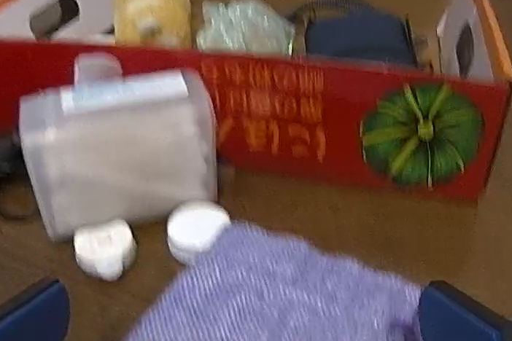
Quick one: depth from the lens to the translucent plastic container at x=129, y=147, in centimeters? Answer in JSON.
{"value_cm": 23.0}
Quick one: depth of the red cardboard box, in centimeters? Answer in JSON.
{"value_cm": 25.9}
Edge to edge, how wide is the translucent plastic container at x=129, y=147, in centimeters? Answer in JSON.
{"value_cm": 8.3}
